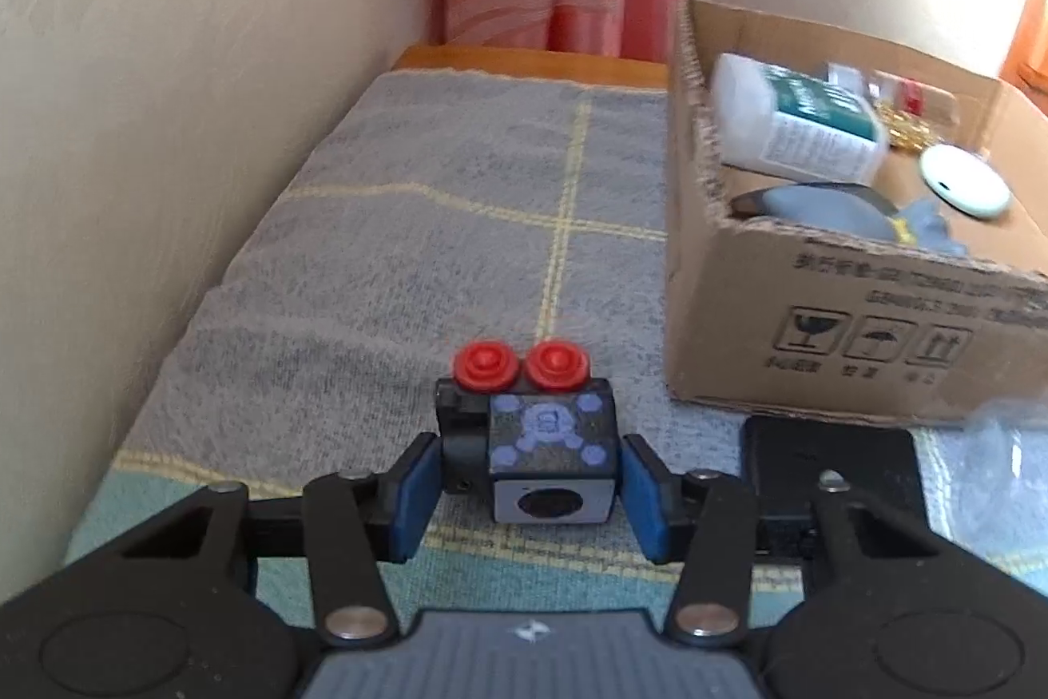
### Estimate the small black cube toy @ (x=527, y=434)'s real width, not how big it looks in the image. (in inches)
Approximately 1.7 in.

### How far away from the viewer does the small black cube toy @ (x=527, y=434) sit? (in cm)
Approximately 13.5 cm.

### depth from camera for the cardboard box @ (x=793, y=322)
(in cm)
Approximately 15.9 cm.

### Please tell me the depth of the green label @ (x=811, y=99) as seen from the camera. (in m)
Approximately 0.249 m.

